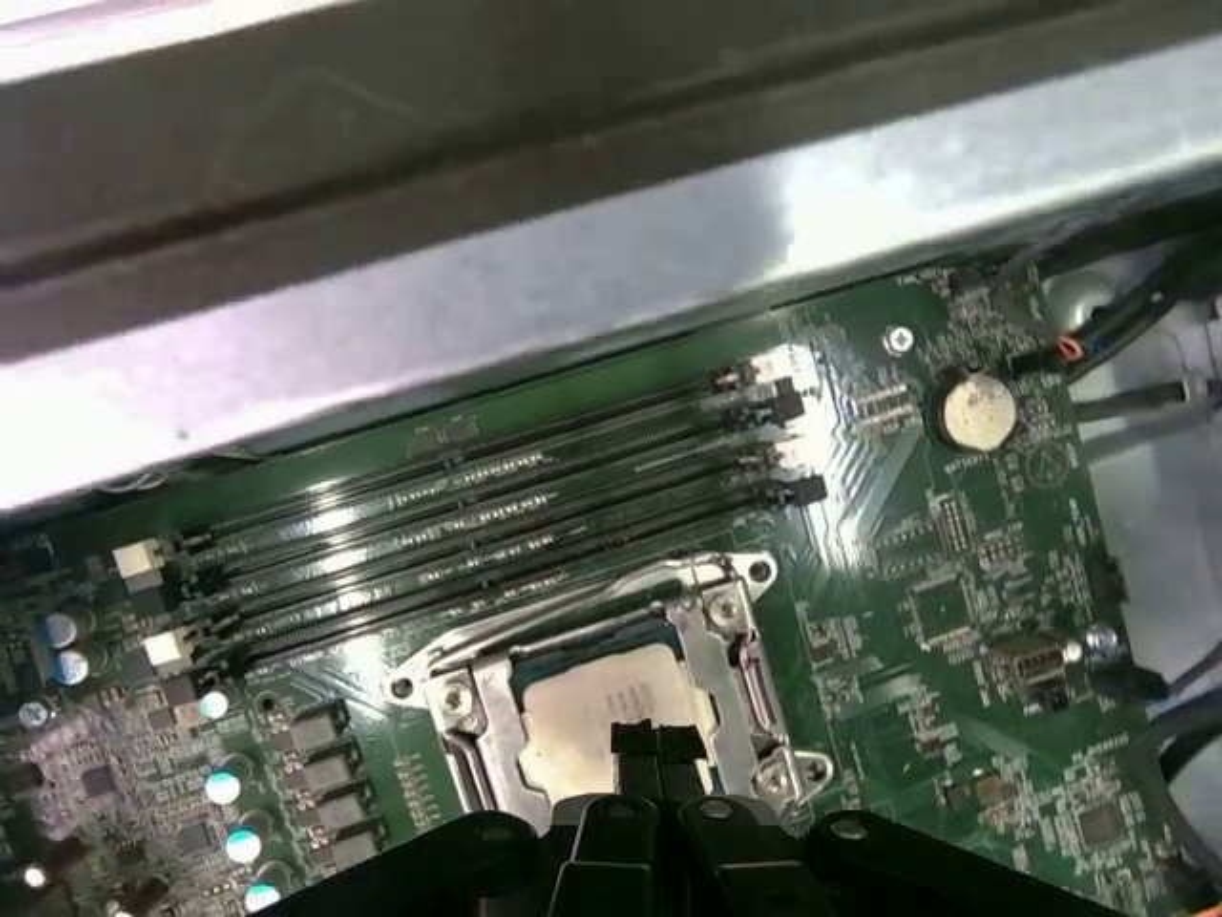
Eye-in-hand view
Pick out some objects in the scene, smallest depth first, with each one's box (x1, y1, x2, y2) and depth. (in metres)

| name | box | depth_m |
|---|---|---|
| silver metal bar | [0, 38, 1222, 508] | 0.040 |
| cylindrical capacitor | [42, 606, 94, 650] | 0.171 |
| cylindrical capacitor | [52, 644, 107, 686] | 0.172 |
| cylindrical capacitor | [197, 690, 231, 720] | 0.176 |
| cylindrical capacitor | [21, 835, 88, 888] | 0.177 |
| cylindrical capacitor | [204, 753, 254, 806] | 0.177 |
| cylindrical capacitor | [225, 810, 275, 865] | 0.178 |
| black cable | [1130, 688, 1222, 886] | 0.178 |
| green motherboard | [0, 269, 1176, 917] | 0.181 |
| cylindrical capacitor | [244, 862, 294, 913] | 0.182 |
| black memory slot | [197, 411, 726, 575] | 0.186 |
| black memory slot | [229, 443, 769, 619] | 0.187 |
| black memory slot | [204, 487, 779, 676] | 0.190 |
| black cable | [1067, 229, 1222, 382] | 0.213 |
| black cable | [1159, 724, 1222, 783] | 0.218 |

